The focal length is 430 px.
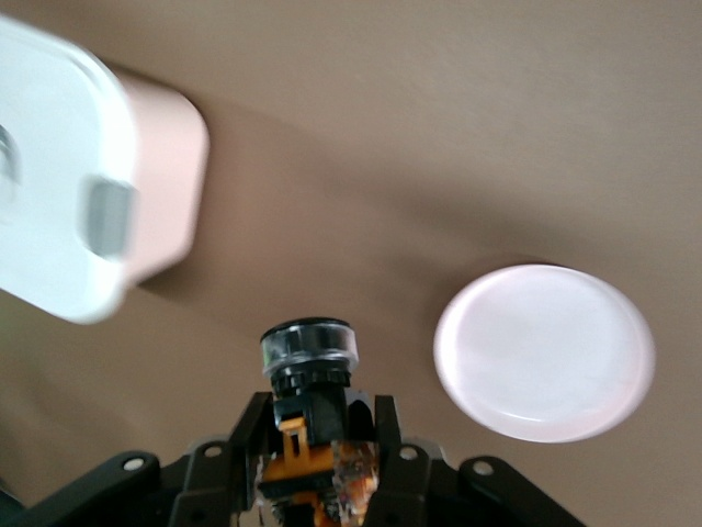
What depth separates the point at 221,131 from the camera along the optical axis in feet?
1.51

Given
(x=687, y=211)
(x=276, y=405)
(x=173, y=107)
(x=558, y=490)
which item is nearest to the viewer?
(x=276, y=405)

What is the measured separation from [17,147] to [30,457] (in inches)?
25.63

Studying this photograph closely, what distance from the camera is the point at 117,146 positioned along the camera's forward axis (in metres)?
0.32

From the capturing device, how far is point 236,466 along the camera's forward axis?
114mm

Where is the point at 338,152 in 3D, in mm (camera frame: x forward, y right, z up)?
(427, -15, 114)

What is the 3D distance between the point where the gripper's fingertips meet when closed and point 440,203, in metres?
0.29

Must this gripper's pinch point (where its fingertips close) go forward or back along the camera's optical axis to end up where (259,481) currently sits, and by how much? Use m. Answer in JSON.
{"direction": "back", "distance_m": 0.033}

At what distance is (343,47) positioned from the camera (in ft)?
1.31

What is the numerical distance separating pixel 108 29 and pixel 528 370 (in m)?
0.58

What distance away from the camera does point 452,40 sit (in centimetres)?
37.0

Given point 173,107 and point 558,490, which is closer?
point 173,107

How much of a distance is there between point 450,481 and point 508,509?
0.065ft

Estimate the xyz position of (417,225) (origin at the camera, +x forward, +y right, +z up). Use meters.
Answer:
(0.423, 0.063, 0.040)

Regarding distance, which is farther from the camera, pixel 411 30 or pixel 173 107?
pixel 173 107

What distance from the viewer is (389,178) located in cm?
41.9

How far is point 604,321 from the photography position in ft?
1.28

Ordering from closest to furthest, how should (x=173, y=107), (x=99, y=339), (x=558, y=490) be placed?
1. (x=173, y=107)
2. (x=558, y=490)
3. (x=99, y=339)

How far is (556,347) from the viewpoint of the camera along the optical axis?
40.9 centimetres

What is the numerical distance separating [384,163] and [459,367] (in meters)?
0.22

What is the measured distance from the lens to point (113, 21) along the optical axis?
1.529ft

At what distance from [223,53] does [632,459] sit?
0.58 m

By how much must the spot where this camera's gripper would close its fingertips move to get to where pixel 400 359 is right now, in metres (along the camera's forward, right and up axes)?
(0.304, 0.063, -0.044)

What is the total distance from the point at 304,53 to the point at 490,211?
0.24 m

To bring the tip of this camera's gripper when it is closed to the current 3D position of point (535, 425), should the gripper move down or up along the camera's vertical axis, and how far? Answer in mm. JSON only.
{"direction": "down", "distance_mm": 103}

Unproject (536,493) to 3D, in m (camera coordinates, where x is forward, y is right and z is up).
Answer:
(0.099, 0.043, -0.054)
